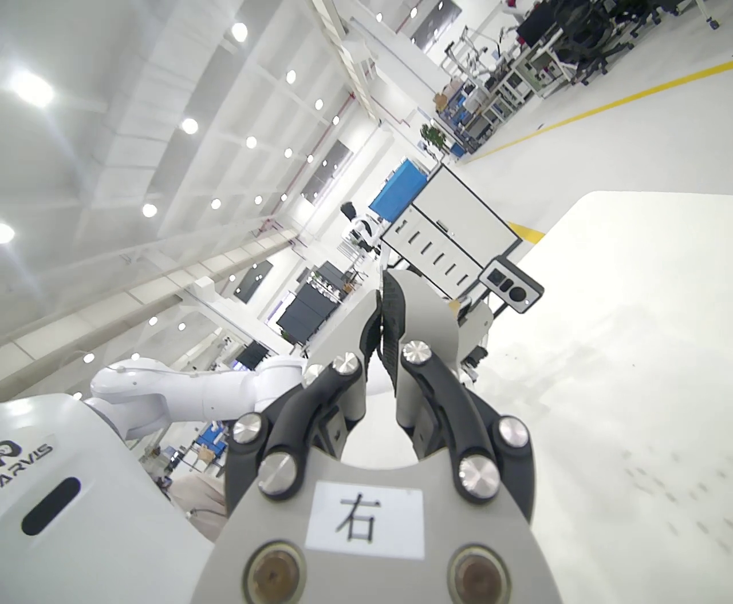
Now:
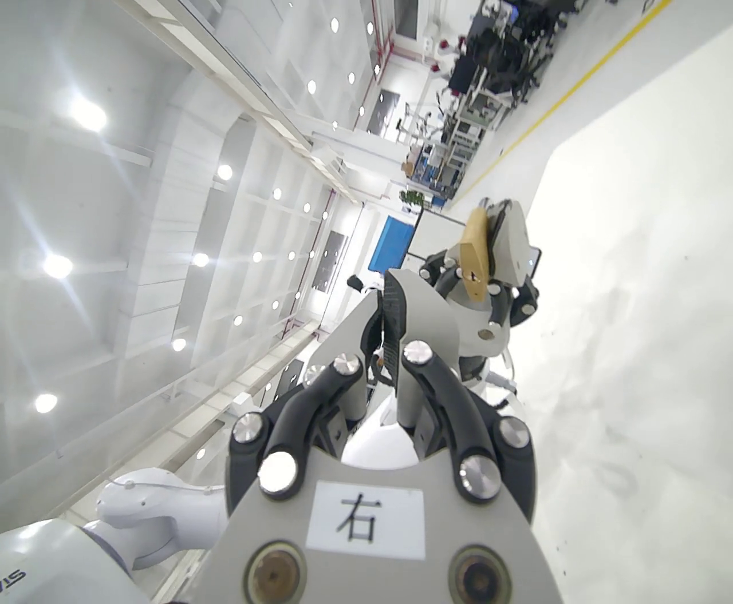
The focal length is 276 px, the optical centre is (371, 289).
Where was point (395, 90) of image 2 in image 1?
[458, 3]
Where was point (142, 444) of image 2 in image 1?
[95, 298]
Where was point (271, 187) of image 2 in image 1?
[286, 66]
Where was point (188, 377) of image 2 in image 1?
[153, 245]
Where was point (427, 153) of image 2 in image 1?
[466, 93]
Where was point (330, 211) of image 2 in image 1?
[342, 117]
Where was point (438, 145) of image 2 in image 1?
[481, 89]
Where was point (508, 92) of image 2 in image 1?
[574, 65]
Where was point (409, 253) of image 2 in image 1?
[413, 204]
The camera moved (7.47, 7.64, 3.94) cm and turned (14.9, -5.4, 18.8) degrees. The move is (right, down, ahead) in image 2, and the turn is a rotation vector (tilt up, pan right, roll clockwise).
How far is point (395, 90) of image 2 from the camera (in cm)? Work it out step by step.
Same point in image 1: (458, 3)
Lens distortion: too large to triangulate
Depth by eye ≈ 641.1 cm
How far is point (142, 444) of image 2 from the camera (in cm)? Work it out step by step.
Same point in image 1: (95, 298)
Lens distortion: too large to triangulate
Depth by eye ≈ 390.9 cm
